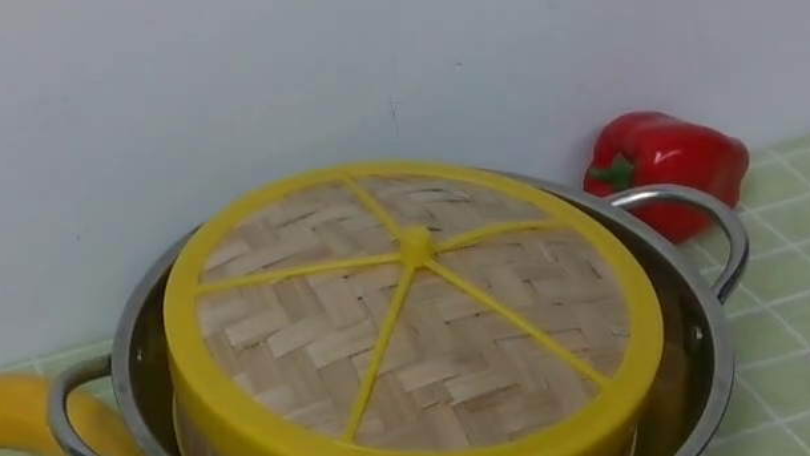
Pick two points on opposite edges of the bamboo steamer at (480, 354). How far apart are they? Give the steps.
Real span ≈ 20.6 cm
Edge pixels: (170, 354), (661, 354)
Span in pixels = 661 - 170 = 491 px
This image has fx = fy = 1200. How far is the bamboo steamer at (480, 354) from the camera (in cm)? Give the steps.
Depth = focal length * real span / span in pixels = 1200 * 20.6 / 491 = 50.3 cm
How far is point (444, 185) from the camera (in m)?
0.584
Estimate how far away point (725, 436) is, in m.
0.585
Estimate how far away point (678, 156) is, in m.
0.667
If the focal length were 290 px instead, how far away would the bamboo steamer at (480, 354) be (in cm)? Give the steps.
Depth = focal length * real span / span in pixels = 290 * 20.6 / 491 = 12.2 cm
